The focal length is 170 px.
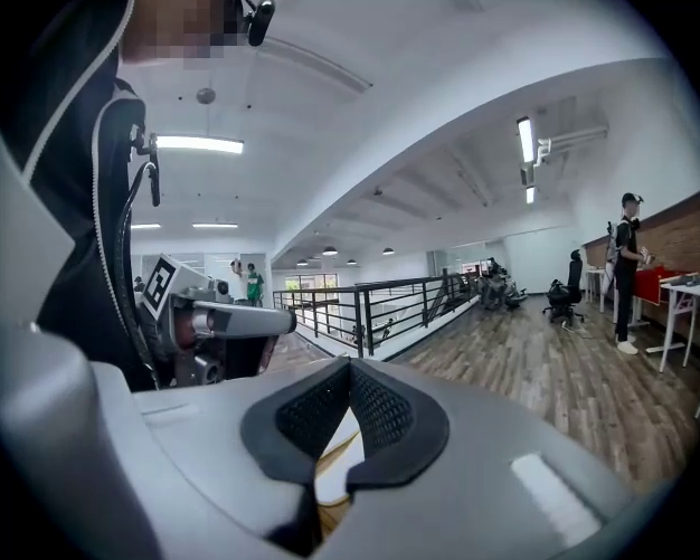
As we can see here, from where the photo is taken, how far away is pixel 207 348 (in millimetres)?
152

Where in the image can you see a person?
(628,271)

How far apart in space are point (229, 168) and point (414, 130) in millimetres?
3644

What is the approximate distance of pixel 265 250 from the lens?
530.7 cm

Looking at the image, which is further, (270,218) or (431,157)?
(270,218)

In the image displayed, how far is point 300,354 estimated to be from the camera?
2503mm

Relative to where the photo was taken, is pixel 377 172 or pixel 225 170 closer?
pixel 377 172

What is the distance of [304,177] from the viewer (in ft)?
10.334

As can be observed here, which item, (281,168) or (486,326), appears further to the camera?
(281,168)

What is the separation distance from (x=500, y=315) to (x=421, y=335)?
213.7cm

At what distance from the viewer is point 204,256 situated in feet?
13.969

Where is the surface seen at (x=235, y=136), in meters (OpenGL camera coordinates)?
(-1.948, 2.397, -1.964)

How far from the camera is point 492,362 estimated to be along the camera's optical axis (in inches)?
57.32

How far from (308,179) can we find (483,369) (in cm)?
407.9

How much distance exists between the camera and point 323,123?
81.25 inches

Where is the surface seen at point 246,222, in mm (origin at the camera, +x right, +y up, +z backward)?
(-3435, 1870, -4907)

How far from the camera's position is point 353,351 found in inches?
87.21

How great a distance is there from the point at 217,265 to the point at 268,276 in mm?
1715
